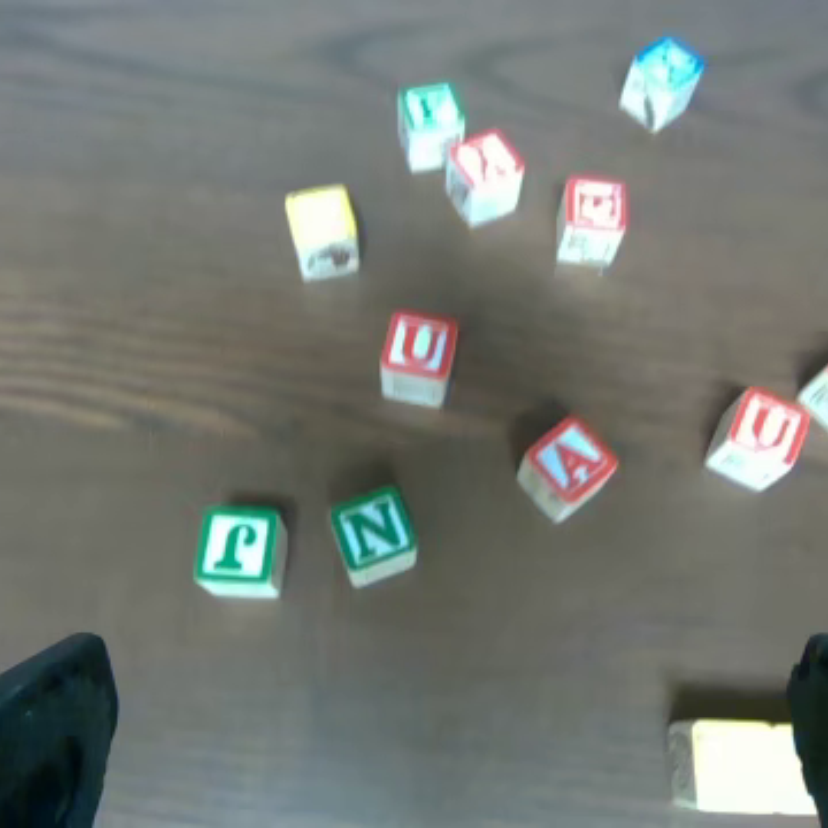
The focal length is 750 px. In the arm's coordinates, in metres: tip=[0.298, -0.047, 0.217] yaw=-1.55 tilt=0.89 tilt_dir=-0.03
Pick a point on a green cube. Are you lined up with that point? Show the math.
Green cube: at (244, 539)
Spot straight below the gripper: (404, 734)
Error right in the picture ≈ -0.067 m
Error up in the picture ≈ 0.069 m
Picture right, in the arm's axes = (cos(yaw), sin(yaw)) = (cos(-1.55), sin(-1.55)) = (0.021, -1.000)
Picture up, in the arm's axes = (-sin(yaw), cos(yaw)) = (1.000, 0.021)
Move = error right × picture right + error up × picture up = -0.067 × (0.021, -1.000) + 0.069 × (1.000, 0.021) = (0.068, 0.068) m
Target = tip + move = (0.298, -0.047) + (0.068, 0.068) = (0.366, 0.021) m
Length of the move = √(0.068² + 0.068²) = 0.096 m
Lined up (within 0.02 m)? 0.096 ≥ 0.02, so no
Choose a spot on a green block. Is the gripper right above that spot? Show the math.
Green block: at (366, 518)
Spot straight below the gripper: (404, 734)
Error right in the picture ≈ -0.018 m
Error up in the picture ≈ 0.079 m
Picture right, in the arm's axes = (cos(yaw), sin(yaw)) = (cos(-1.55), sin(-1.55)) = (0.021, -1.000)
Picture up, in the arm's axes = (-sin(yaw), cos(yaw)) = (1.000, 0.021)
Move = error right × picture right + error up × picture up = -0.018 × (0.021, -1.000) + 0.079 × (1.000, 0.021) = (0.079, 0.020) m
Target = tip + move = (0.298, -0.047) + (0.079, 0.020) = (0.377, -0.027) m
Length of the move = √(0.079² + 0.020²) = 0.081 m
Lined up (within 0.02 m)? 0.081 ≥ 0.02, so no
